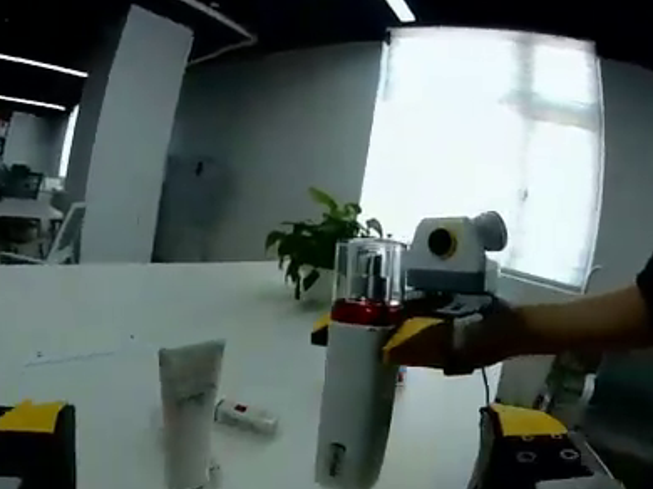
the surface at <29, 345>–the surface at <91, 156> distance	8.2 feet.
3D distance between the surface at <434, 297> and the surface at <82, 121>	10.9 feet.
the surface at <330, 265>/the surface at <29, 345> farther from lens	The surface at <330, 265>.
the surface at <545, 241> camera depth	6.8 feet.
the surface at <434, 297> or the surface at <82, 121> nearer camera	The surface at <434, 297>.
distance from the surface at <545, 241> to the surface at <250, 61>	10.8 feet.
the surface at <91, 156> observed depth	7.6 feet.
